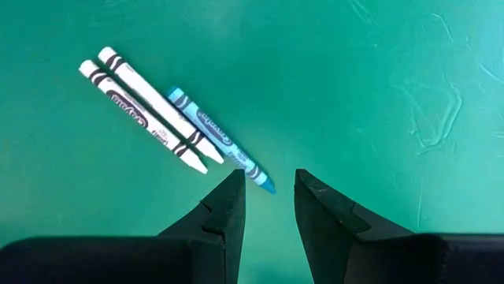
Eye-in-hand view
To point right at the blue crayon, I need to shift 28 mm to the left and 0 mm up.
Along the tool axis, the blue crayon sits beyond the tool tip by 50 mm.
